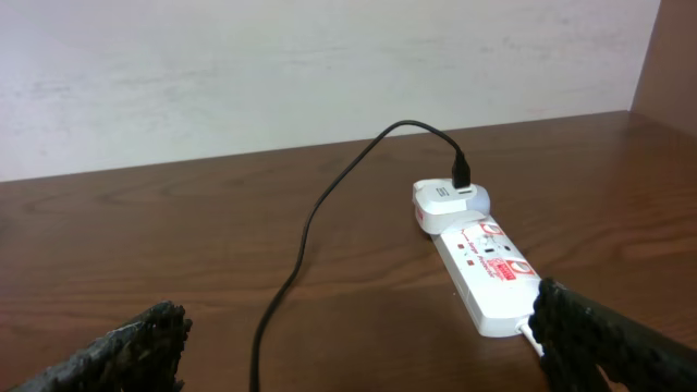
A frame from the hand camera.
would 8 cm of forward travel leave the gripper short of the socket at pixel (486, 261)
(yes/no) yes
Align with the socket at pixel (486, 261): left or right? Tell me briefly. My answer: right.
